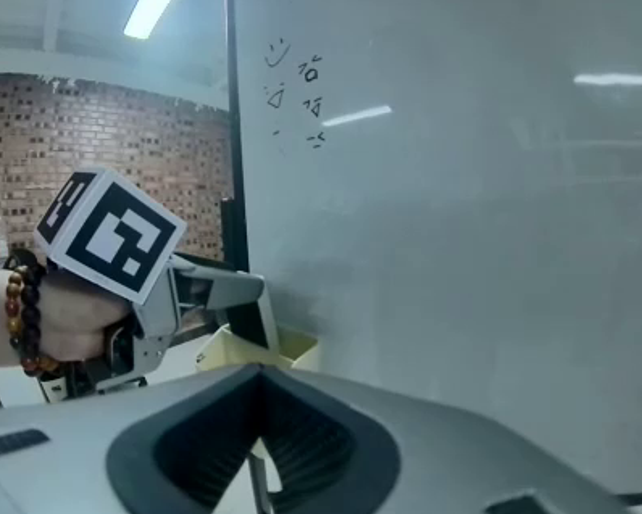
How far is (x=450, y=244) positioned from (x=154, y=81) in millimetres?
2726

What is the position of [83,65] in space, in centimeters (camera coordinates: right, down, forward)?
(-189.0, -161.4, 105.2)

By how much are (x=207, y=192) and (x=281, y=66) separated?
232.6 centimetres

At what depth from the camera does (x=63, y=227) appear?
0.085 metres

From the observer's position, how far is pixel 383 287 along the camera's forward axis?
22.7cm

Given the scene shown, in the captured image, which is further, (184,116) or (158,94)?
(184,116)

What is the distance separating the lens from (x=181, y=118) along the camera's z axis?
190.8 cm

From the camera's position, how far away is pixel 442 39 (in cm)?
15.8

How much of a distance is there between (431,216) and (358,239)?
67mm

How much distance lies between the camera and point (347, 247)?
0.783ft

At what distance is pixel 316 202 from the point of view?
9.78 inches

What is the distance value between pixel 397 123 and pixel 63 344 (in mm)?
317

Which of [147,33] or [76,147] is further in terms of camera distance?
[76,147]

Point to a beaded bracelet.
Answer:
[26,310]

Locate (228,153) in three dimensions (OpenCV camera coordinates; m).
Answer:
(-1.000, -1.154, 2.420)

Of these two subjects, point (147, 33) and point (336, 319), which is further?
point (147, 33)

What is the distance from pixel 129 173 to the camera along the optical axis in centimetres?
156.8

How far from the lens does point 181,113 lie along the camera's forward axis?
1904mm
